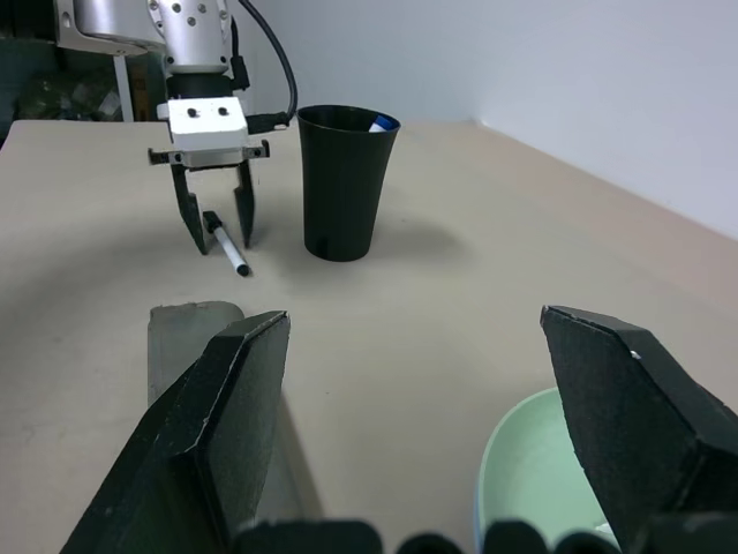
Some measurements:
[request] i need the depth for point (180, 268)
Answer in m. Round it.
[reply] 0.34m.
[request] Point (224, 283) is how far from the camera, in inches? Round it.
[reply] The depth is 13in.
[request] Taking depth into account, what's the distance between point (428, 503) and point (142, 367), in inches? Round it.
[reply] That's roughly 7in.
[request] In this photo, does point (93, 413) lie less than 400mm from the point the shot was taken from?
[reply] yes
